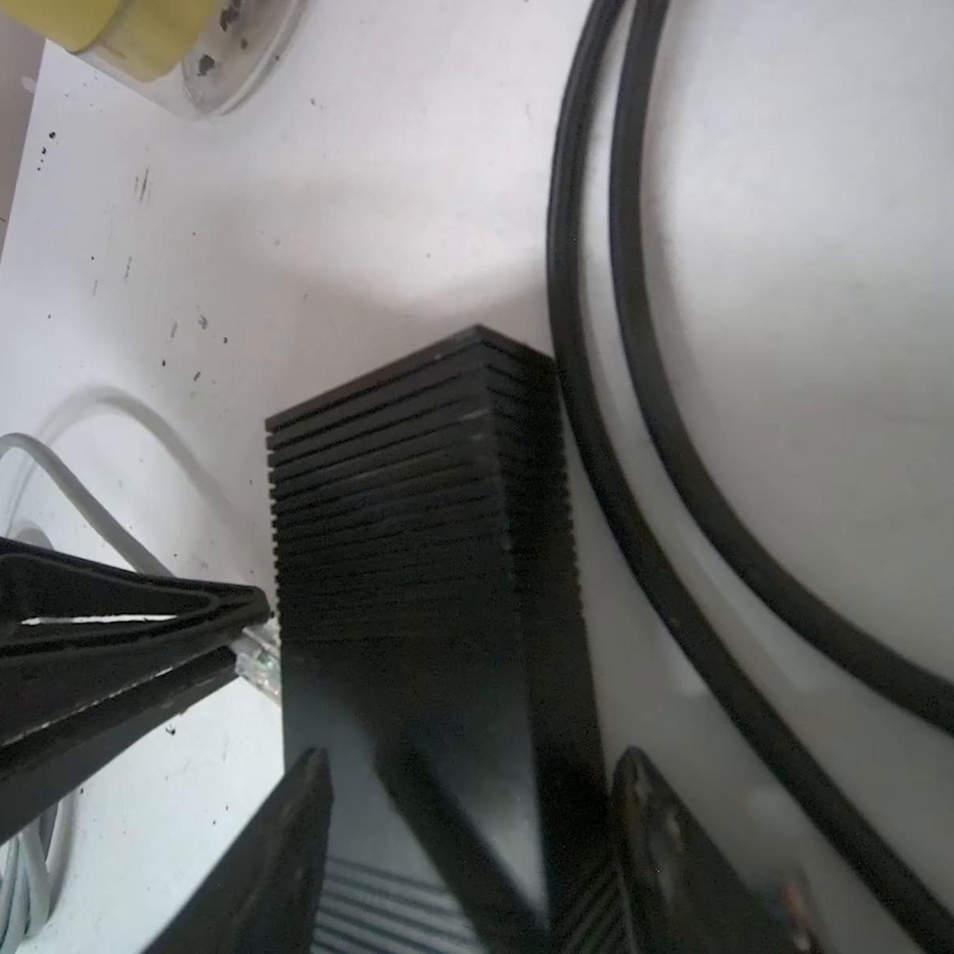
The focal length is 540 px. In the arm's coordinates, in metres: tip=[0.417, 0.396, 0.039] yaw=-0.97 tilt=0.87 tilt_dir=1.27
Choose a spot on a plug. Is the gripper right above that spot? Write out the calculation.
Plug: at (262, 657)
Where the gripper would land: (468, 776)
Offset right in the image ≈ -0.077 m
Offset up in the image ≈ 0.012 m
Image right, in the arm's axes = (cos(yaw), sin(yaw)) = (cos(-0.97), sin(-0.97)) = (0.565, -0.825)
Image up, in the arm's axes = (-sin(yaw), cos(yaw)) = (0.825, 0.565)
Move = offset right × image right + offset up × image up = -0.077 × (0.565, -0.825) + 0.012 × (0.825, 0.565) = (-0.034, 0.070) m
Goal = tip + move = (0.417, 0.396) + (-0.034, 0.070) = (0.383, 0.466) m
Length of the move = √((-0.034)² + 0.070²) = 0.078 m
Lined up (within 0.02 m)? 0.078 ≥ 0.02, so no
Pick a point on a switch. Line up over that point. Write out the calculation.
Switch: at (421, 495)
Where the gripper would land: (468, 776)
Offset right in the image ≈ -0.004 m
Offset up in the image ≈ 0.046 m
Image right, in the arm's axes = (cos(yaw), sin(yaw)) = (cos(-0.97), sin(-0.97)) = (0.565, -0.825)
Image up, in the arm's axes = (-sin(yaw), cos(yaw)) = (0.825, 0.565)
Move = offset right × image right + offset up × image up = -0.004 × (0.565, -0.825) + 0.046 × (0.825, 0.565) = (0.036, 0.029) m
Goal = tip + move = (0.417, 0.396) + (0.036, 0.029) = (0.453, 0.425) m
Length of the move = √(0.036² + 0.029²) = 0.046 m
Lined up already (within 0.02 m)? 0.046 ≥ 0.02, so no
